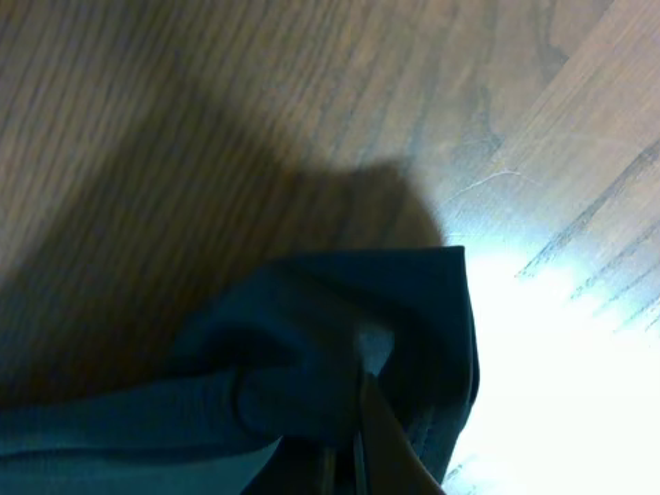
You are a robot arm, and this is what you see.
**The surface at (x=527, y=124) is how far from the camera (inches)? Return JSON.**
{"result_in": 6.3}

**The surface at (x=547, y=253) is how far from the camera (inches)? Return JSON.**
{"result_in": 6.9}

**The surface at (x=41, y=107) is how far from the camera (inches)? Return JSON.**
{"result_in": 6.3}

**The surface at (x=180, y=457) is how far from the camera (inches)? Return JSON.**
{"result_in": 7.0}

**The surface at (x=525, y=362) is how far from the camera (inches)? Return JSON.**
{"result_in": 7.5}

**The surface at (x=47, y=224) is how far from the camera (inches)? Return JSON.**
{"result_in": 6.8}

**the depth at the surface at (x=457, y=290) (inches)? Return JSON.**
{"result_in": 6.8}

